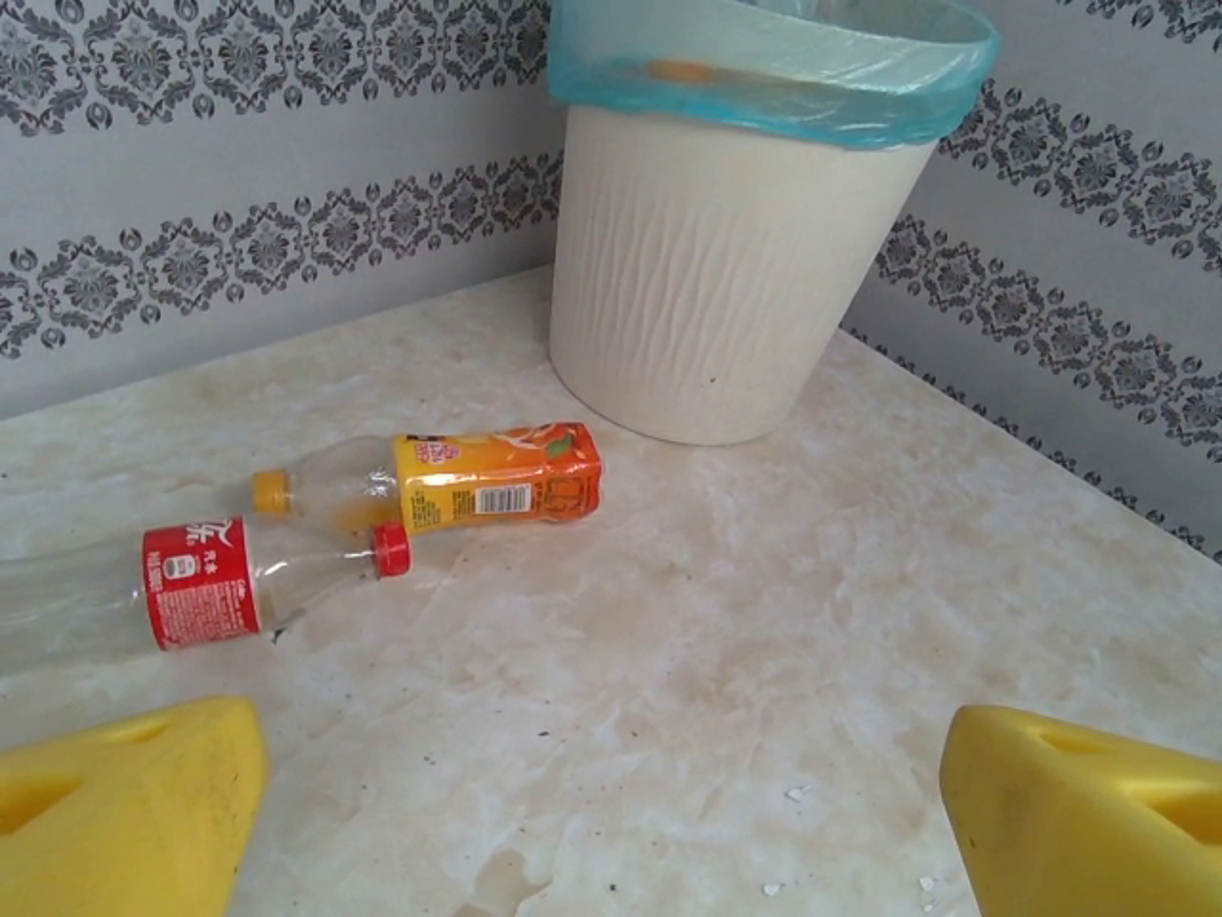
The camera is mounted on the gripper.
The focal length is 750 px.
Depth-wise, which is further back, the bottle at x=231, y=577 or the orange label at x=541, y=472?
orange label
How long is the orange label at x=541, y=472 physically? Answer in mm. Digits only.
120
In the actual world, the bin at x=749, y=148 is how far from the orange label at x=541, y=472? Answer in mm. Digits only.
219
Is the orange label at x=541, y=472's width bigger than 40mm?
Yep
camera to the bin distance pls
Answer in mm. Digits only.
415
